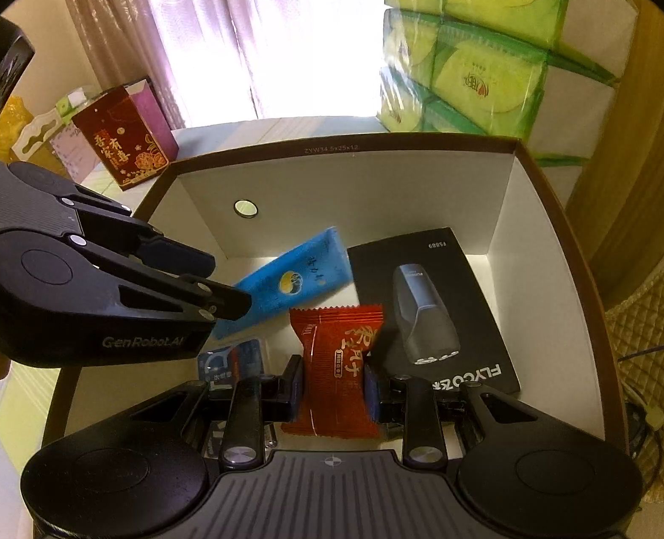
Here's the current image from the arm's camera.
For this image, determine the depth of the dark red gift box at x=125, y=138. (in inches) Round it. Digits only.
14
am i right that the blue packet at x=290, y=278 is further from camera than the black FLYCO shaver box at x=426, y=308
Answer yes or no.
yes
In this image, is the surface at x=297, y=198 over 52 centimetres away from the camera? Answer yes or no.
no
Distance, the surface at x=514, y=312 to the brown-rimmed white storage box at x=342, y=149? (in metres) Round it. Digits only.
0.15
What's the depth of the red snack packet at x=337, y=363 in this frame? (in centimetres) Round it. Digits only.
13
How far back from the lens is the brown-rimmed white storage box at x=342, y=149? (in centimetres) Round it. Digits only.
19
